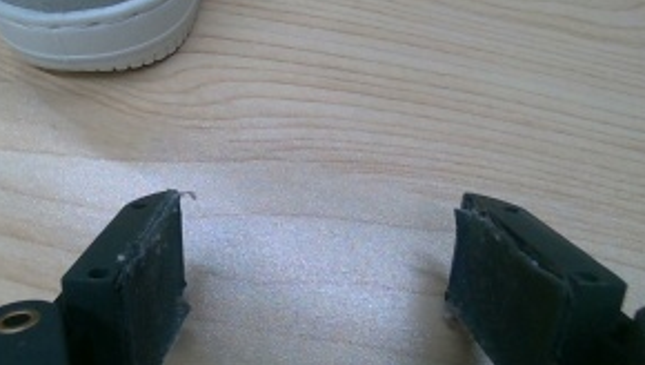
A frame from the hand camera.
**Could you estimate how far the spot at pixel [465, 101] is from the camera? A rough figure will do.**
140 millimetres.

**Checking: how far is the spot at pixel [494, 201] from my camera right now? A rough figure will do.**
92 millimetres.

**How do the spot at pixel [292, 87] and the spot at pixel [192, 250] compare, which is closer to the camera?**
The spot at pixel [192, 250].

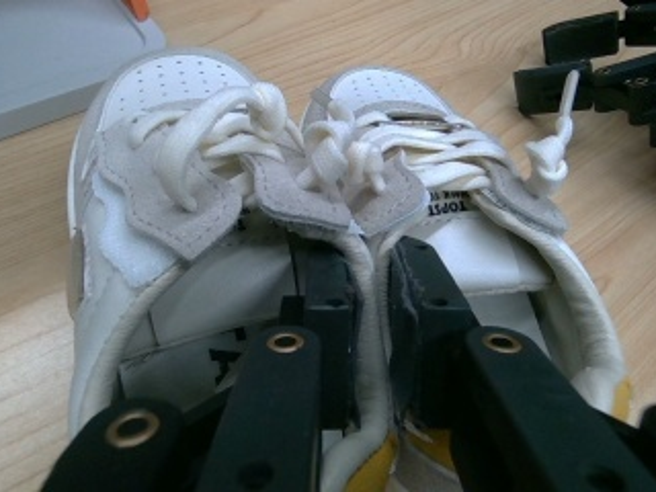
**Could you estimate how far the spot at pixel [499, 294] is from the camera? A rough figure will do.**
118 millimetres.

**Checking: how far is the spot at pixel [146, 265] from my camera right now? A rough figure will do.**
85 millimetres.

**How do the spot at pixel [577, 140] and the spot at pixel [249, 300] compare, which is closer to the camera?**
The spot at pixel [249, 300].

